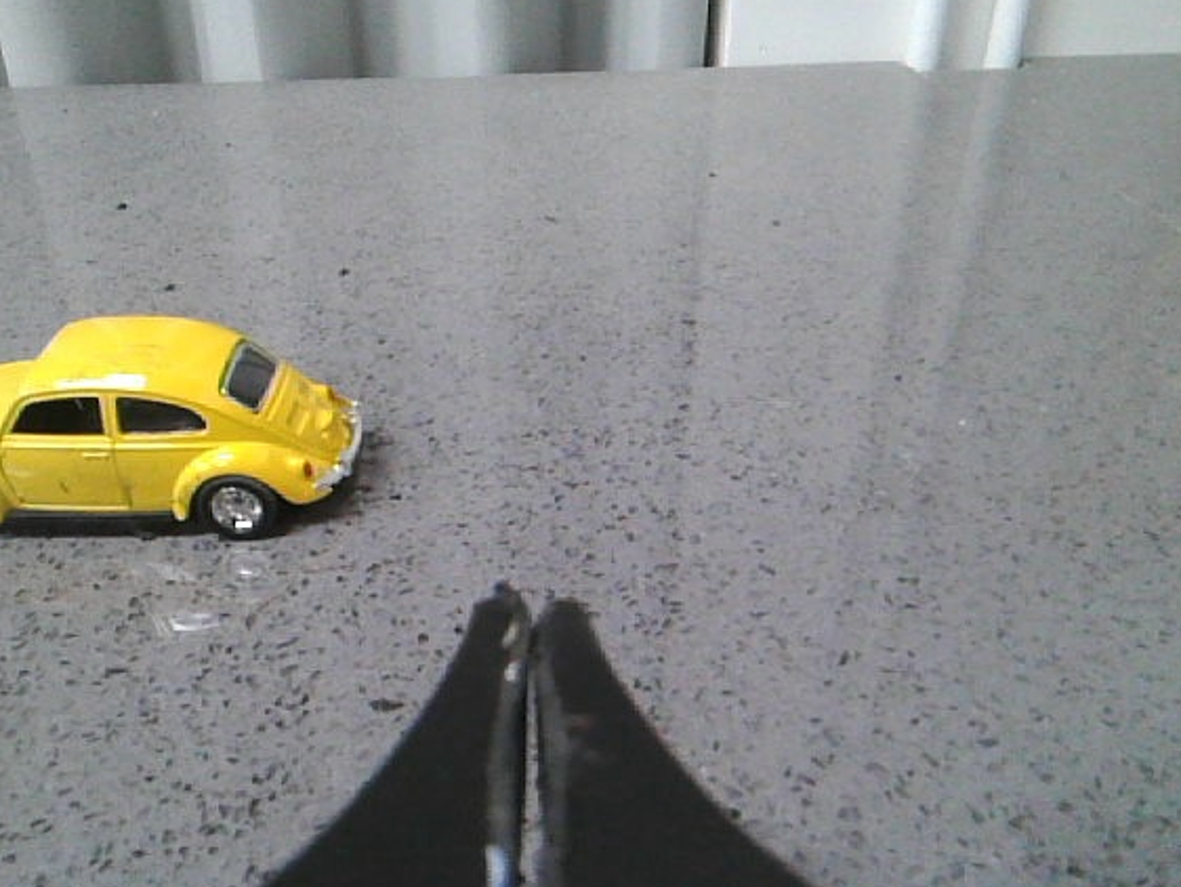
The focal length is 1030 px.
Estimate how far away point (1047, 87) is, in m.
0.592
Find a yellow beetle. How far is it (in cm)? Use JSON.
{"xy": [150, 413], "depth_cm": 23.1}
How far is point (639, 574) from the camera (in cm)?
22.7
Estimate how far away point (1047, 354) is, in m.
0.315
